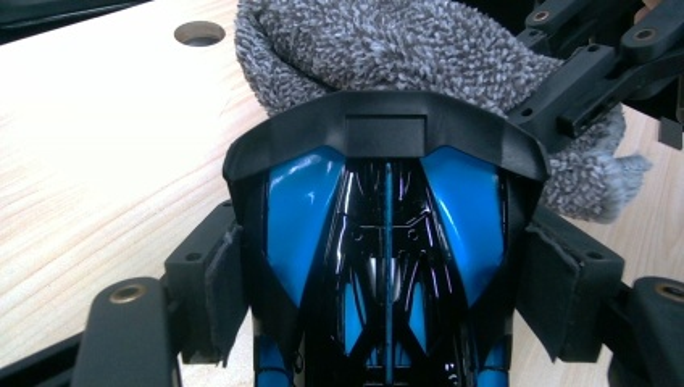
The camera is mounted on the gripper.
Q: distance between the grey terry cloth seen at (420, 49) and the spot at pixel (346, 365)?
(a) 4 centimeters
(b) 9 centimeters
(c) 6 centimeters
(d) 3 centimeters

b

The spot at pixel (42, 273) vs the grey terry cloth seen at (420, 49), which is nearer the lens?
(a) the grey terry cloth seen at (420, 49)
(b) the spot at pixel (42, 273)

a

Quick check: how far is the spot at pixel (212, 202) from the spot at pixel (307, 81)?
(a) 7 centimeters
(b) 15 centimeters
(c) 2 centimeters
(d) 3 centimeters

b

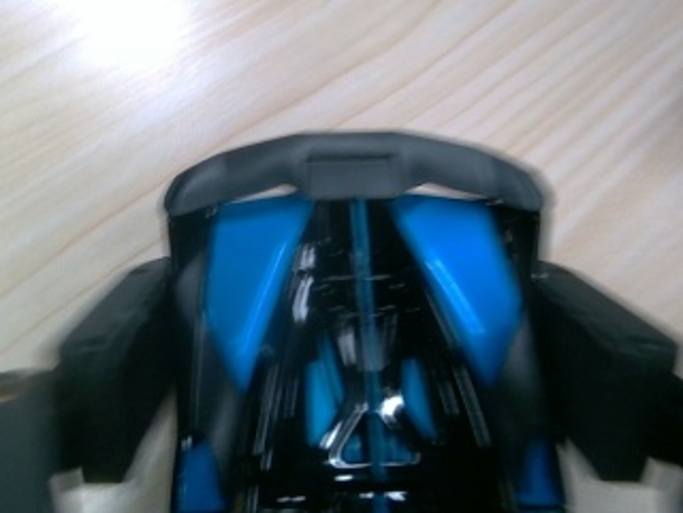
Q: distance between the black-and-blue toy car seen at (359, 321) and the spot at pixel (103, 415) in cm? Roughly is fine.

4 centimeters.

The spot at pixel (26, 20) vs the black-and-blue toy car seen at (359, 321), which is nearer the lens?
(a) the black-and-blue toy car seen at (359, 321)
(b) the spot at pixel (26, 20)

a

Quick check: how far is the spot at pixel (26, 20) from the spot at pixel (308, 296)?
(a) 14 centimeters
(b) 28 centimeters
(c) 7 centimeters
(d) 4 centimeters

a

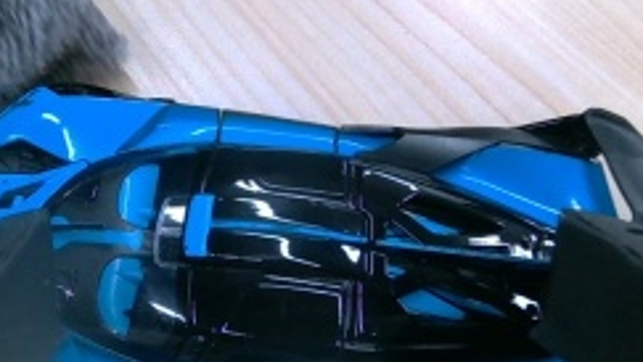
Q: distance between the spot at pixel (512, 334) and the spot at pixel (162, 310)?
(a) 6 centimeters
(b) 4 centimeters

a

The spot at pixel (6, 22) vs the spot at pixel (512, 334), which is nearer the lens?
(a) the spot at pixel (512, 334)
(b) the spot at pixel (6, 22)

a

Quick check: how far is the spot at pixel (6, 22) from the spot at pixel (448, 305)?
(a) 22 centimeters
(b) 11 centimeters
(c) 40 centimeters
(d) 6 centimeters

b

